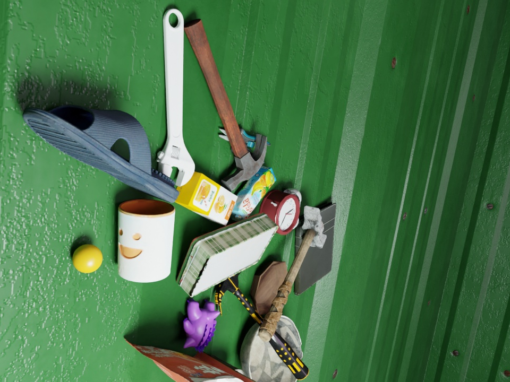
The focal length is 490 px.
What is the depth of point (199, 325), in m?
0.886
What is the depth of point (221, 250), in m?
0.885
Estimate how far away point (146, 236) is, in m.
0.694
